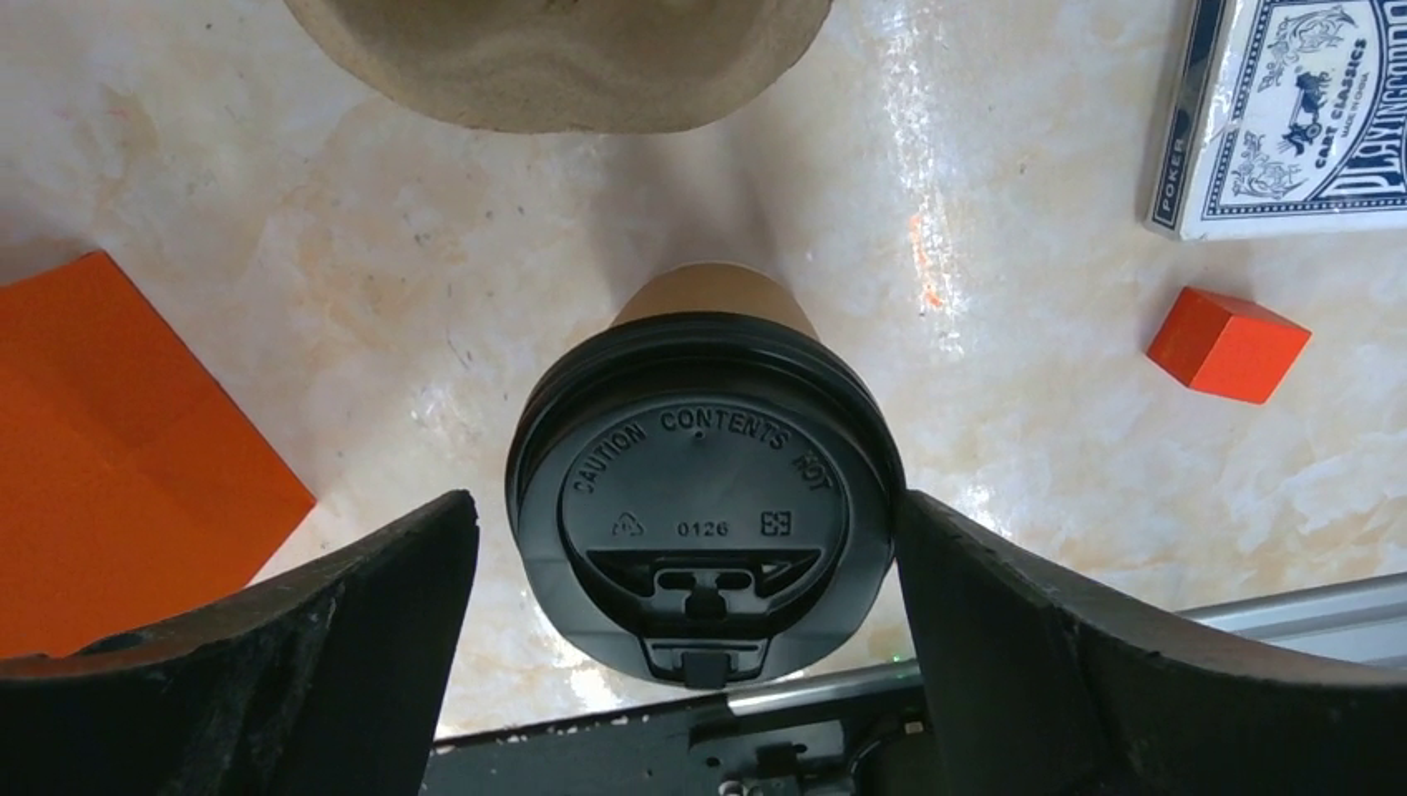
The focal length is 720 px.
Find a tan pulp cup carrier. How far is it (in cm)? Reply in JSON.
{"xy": [566, 58], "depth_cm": 13.3}
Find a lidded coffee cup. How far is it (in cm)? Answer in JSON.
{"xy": [704, 498], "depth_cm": 14.0}
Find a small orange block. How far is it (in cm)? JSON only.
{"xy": [1226, 345], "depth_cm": 20.7}
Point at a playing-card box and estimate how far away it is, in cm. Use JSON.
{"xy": [1288, 115], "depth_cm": 18.3}
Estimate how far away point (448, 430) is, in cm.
25.9
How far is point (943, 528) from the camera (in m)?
0.120
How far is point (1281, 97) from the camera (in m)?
0.181
